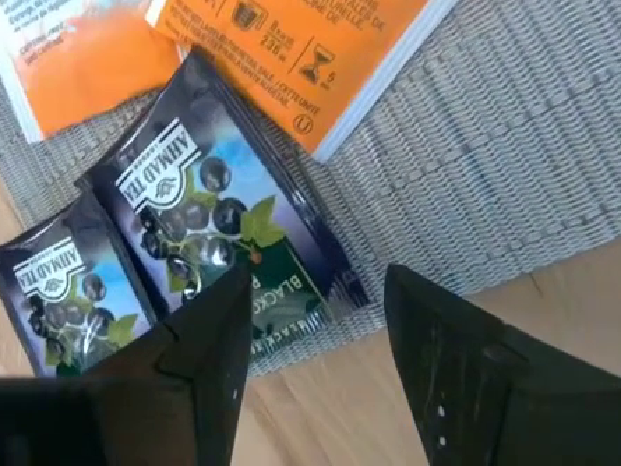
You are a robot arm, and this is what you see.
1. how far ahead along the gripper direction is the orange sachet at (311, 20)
Close to 0.6 inches.
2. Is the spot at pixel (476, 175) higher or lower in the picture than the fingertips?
The spot at pixel (476, 175) is higher in the picture.
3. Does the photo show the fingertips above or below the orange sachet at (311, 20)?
In the photo, the fingertips are below the orange sachet at (311, 20).
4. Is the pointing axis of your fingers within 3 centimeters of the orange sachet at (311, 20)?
No
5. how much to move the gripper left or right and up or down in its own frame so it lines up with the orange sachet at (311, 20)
Move the gripper 0.2 inches left and 2.4 inches up.
